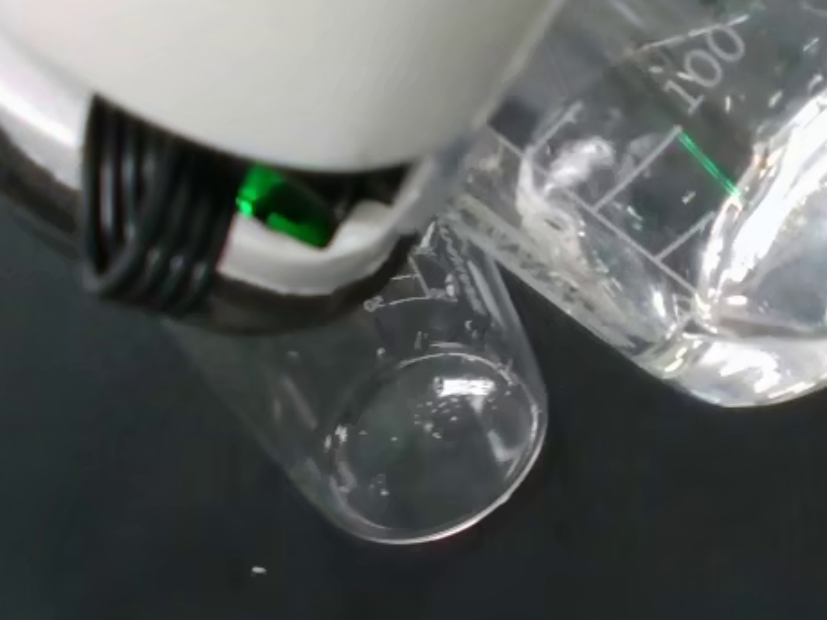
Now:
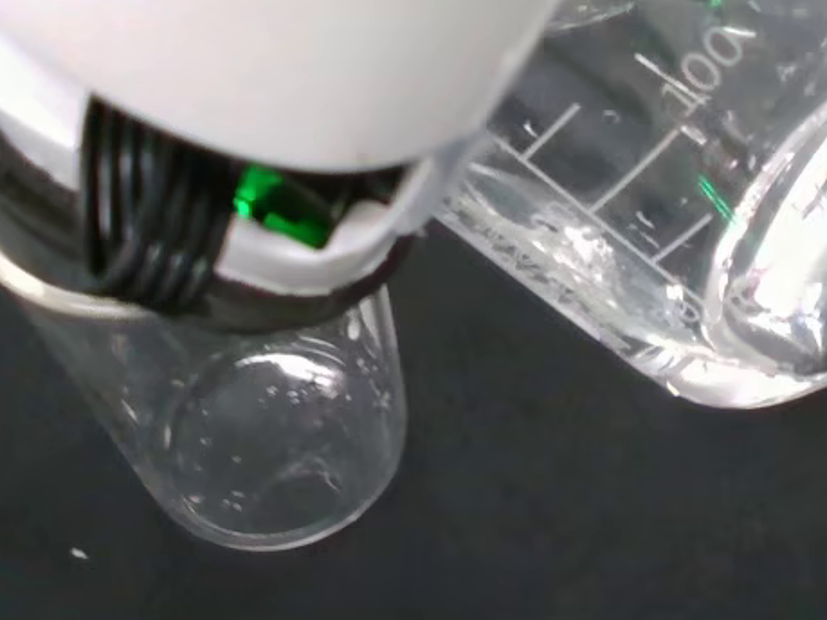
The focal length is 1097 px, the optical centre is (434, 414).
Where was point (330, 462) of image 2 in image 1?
[476, 457]
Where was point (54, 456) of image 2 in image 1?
[237, 487]
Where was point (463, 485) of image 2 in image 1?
[605, 461]
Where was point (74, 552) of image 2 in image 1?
[255, 570]
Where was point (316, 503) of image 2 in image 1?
[465, 495]
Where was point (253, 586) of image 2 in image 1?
[414, 576]
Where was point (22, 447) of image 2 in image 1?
[210, 483]
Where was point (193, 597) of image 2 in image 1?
[361, 592]
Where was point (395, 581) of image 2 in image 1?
[546, 556]
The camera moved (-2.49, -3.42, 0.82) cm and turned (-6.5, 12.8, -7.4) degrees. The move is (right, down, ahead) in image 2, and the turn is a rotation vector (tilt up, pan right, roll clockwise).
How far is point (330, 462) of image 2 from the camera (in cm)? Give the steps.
Same point in image 1: (476, 457)
Lens distortion: small
Corrected for the turn = (476, 457) rotated by (6.5, -12.8, 7.4) degrees = (231, 321)
Parallax in y = 321 - 462 = -141 px
Pixels from centre = 321 - 414 = -93 px
Depth = (focal length * move down - pixels from centre * move ahead) / parallax = (1097 * (-3.42) - (-93) * 0.82) / (-141) = (-3751.74 - (-76.26)) / (-141) = -3675.48 / (-141) = 26.1 cm
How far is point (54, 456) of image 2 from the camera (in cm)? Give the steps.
Same point in image 1: (237, 487)
Lens distortion: small
Corrected for the turn = (237, 487) rotated by (6.5, -12.8, 7.4) degrees = (-31, 319)
Parallax in y = 319 - 456 = -137 px
Pixels from centre = 319 - 414 = -95 px
Depth = (focal length * move down - pixels from centre * move ahead) / parallax = (1097 * (-3.42) - (-95) * 0.82) / (-137) = (-3751.74 - (-77.9)) / (-137) = -3673.84 / (-137) = 26.8 cm
